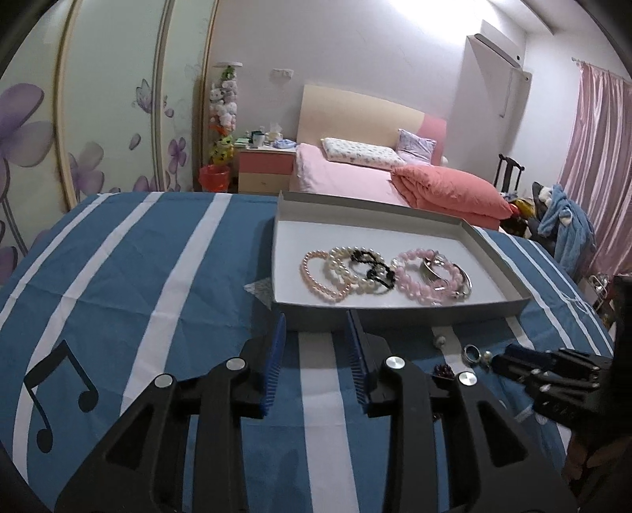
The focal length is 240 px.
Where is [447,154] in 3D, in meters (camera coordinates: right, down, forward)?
(1.447, -1.112, 2.211)

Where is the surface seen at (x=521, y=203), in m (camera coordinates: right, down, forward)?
(1.970, -0.510, 1.666)

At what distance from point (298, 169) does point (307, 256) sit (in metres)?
1.443

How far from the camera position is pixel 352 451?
0.385ft

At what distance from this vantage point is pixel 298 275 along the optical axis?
24.5 centimetres

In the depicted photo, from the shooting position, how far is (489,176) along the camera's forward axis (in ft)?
7.876

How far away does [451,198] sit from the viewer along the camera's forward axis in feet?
3.660

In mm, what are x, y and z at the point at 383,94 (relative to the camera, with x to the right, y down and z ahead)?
(631, -1488, 1818)

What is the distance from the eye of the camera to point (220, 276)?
0.743ft

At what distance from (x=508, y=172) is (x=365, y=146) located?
1.666m

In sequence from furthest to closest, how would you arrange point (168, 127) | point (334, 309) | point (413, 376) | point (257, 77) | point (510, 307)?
point (257, 77), point (168, 127), point (510, 307), point (334, 309), point (413, 376)

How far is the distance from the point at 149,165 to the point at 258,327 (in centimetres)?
140.3

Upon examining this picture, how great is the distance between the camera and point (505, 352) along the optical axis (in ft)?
0.561

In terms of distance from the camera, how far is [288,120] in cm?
189.7

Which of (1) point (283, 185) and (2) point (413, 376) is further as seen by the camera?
(1) point (283, 185)

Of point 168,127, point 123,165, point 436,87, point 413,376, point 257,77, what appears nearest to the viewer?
point 413,376

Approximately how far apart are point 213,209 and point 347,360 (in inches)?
10.86

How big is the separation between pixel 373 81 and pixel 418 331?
7.507 ft

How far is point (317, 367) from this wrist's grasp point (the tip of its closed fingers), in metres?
0.060

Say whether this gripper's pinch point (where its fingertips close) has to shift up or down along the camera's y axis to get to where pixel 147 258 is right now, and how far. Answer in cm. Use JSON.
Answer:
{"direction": "up", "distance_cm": 3.2}

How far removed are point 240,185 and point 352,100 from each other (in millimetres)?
1231

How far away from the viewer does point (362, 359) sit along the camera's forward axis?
8.1 cm

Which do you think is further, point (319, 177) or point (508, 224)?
point (508, 224)

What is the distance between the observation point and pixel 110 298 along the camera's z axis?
0.558 ft

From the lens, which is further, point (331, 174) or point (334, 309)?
point (331, 174)

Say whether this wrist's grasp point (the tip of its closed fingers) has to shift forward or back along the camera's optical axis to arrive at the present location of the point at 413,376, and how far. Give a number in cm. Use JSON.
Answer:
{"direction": "back", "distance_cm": 6.3}

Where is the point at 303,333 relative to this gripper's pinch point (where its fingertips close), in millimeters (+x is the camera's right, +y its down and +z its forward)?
(-9, 28, 60)
